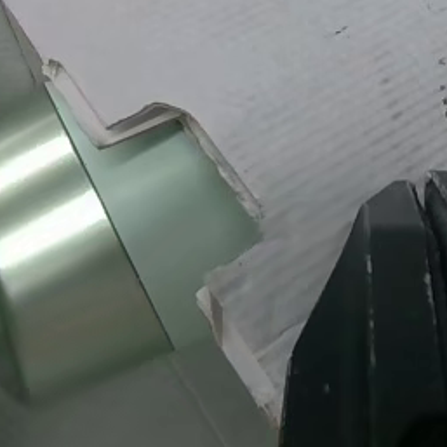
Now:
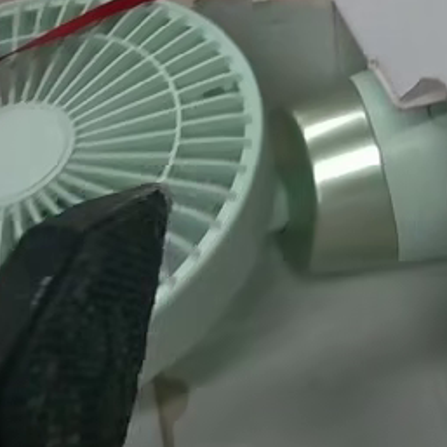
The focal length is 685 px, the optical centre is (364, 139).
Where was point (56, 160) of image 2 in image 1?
out of view
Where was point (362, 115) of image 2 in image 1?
[65, 148]
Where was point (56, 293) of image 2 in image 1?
on the gripper
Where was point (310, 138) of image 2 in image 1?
out of view
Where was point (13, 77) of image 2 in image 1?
out of view
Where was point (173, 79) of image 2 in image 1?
out of view
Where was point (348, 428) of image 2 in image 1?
out of view
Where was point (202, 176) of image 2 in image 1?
out of view
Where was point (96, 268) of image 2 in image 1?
on the gripper
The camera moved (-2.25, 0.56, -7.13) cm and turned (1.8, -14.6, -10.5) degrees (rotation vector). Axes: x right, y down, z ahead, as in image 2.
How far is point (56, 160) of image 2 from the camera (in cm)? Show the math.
Same point in image 1: out of view, so can't triangulate
Estimated depth ≈ 19.1 cm
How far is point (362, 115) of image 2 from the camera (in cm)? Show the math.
Same point in image 1: (65, 148)
Lens distortion: small
Corrected for the turn = (65, 148) rotated by (-1.8, 14.6, 10.5) degrees = (256, 133)
Disparity in x = 256 - 362 = -106 px
Pixels from centre = 256 - 364 = -108 px
Depth = (focal length · move right - pixels from centre · move ahead) / disparity = (685 · (-2.25) - (-108) · (-7.13)) / (-106) = (-1541.25 - 770.04) / (-106) = -2311.29 / (-106) = 21.8 cm
